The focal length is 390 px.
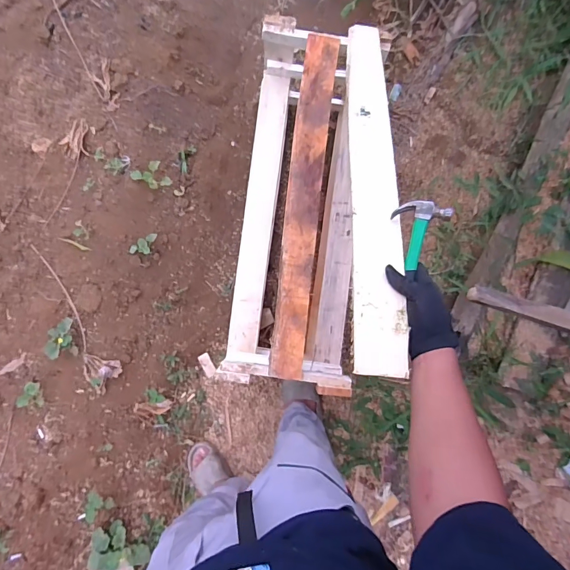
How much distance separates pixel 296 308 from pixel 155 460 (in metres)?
0.774

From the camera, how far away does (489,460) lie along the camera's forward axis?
455mm

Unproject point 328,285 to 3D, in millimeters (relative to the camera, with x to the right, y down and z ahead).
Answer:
(136, 2, 1220)

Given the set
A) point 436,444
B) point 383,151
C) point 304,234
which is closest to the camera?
point 436,444

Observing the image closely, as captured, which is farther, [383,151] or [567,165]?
[567,165]

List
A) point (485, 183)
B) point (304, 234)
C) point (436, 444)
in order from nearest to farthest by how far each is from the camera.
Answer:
point (436, 444), point (304, 234), point (485, 183)

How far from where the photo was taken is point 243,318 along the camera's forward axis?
1.207m

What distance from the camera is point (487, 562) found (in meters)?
0.296

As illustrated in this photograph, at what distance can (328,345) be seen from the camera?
121.5cm

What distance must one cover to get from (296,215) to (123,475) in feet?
3.353

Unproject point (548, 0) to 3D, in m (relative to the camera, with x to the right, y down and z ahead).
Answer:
(0.891, -0.959, 1.309)

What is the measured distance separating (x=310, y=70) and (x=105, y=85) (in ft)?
2.348

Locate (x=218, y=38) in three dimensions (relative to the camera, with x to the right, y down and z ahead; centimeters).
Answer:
(-24.2, -90.1, 141.7)

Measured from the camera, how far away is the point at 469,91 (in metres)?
1.360

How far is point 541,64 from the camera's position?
1266mm

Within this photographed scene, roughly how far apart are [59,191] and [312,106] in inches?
34.54

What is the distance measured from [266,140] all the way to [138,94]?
457 mm

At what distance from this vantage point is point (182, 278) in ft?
4.423

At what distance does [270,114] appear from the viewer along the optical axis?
48.68 inches

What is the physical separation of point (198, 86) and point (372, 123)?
0.843m

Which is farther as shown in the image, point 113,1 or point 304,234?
point 113,1

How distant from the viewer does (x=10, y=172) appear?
1302 millimetres

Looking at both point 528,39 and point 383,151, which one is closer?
point 383,151
